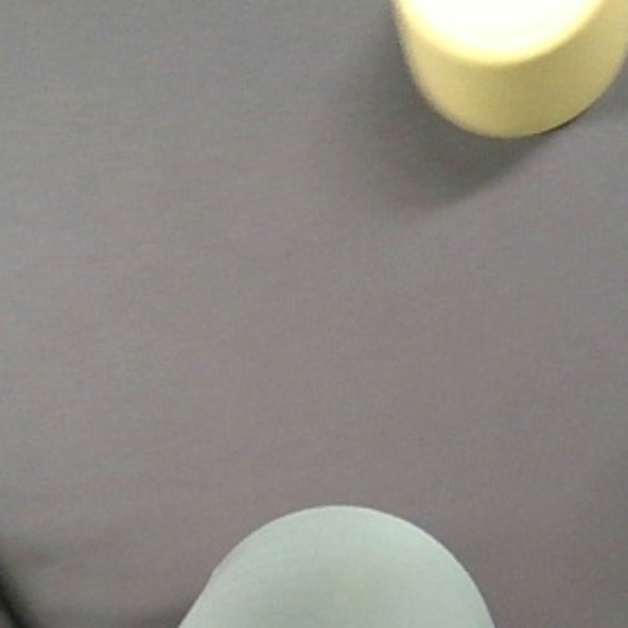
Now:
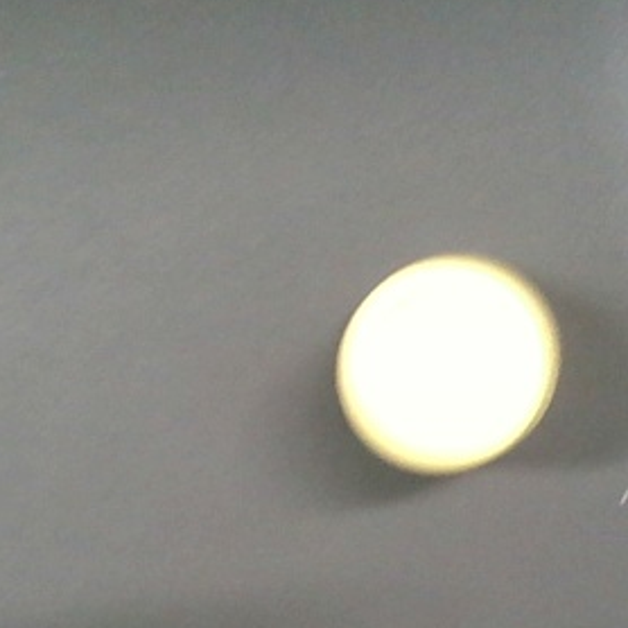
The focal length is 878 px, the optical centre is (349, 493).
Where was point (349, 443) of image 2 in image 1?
[422, 131]
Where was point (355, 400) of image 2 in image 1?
[417, 8]
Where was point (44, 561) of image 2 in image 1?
[139, 337]
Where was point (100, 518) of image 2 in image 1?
[185, 278]
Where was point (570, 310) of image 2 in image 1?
out of view
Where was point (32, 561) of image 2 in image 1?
[129, 340]
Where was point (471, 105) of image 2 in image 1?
out of view
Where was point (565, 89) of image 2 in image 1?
out of view
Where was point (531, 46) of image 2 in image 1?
out of view
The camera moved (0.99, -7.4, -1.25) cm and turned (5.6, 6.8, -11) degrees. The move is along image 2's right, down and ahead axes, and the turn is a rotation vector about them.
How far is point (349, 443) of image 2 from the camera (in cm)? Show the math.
Match in image 1: (422, 131)
Lens distortion: small
Without the rotation = (422, 131) rotated by (-5.6, -6.8, 11) degrees = (374, 239)
Parallax in y = 239 - 443 = -204 px
Pixels from centre = 239 - 493 = -254 px
Depth = (focal length * move down - pixels from centre * move ahead) / parallax = (878 * (-7.4) - (-254) * (-1.25)) / (-204) = (-6497.2 - 317.5) / (-204) = -6814.7 / (-204) = 33.4 cm
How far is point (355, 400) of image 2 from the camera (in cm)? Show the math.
Match in image 1: (417, 8)
Lens distortion: small
Without the rotation = (417, 8) rotated by (-5.6, -6.8, 11) degrees = (391, 128)
Parallax in y = 128 - 400 = -272 px
Pixels from centre = 128 - 493 = -365 px
Depth = (focal length * move down - pixels from centre * move ahead) / parallax = (878 * (-7.4) - (-365) * (-1.25)) / (-272) = (-6497.2 - 456.25) / (-272) = -6953.45 / (-272) = 25.6 cm
